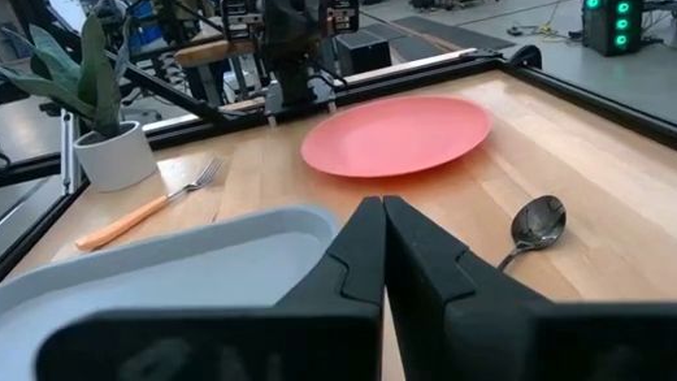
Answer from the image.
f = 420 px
**Question:** Aligning with the dark spoon. Lateral correction? Vertical correction? Report lengths in cm. Return JSON. Positive means left and down.
**Answer:** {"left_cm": -14.8, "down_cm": 12.5}

**Question:** Report the distance the dark spoon lies ahead of the fingertips along the gripper's heading. Report lengths in cm. Return JSON.
**Answer:** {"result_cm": 20.9}

